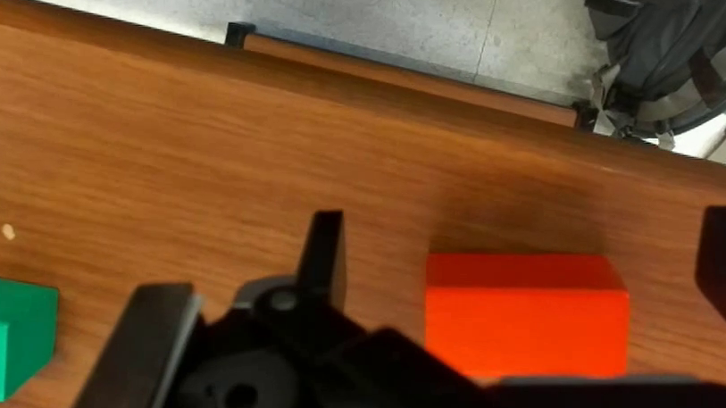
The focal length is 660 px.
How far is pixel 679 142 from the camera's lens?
1.069 metres

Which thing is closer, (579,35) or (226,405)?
(226,405)

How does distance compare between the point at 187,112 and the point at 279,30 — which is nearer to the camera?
the point at 187,112

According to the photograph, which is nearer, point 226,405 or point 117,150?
point 226,405

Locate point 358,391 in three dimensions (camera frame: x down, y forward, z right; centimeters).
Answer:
(2.5, 8.9, 0.0)

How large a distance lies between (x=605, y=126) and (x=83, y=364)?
927 mm

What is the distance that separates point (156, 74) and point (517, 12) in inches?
33.18

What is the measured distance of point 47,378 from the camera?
0.262 metres

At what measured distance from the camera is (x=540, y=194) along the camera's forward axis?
217 millimetres

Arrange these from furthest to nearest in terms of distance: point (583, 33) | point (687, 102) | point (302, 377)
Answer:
point (583, 33) > point (687, 102) > point (302, 377)

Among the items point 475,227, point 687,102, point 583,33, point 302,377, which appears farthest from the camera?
point 583,33

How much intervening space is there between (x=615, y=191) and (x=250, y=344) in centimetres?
14.5

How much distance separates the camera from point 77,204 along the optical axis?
241 millimetres

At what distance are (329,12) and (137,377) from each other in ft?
3.151

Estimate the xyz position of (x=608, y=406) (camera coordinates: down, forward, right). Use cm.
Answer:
(2.8, 9.0, 3.4)

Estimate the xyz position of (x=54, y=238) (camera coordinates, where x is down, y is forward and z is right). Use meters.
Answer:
(0.012, 0.246, -0.110)

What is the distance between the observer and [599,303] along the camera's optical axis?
19.9 cm

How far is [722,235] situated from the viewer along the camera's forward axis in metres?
0.144

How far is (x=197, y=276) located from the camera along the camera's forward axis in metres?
0.243

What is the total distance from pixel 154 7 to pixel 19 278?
0.871m

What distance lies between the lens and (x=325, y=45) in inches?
40.10

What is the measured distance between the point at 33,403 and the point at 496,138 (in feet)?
0.661

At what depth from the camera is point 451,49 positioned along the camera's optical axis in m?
1.000
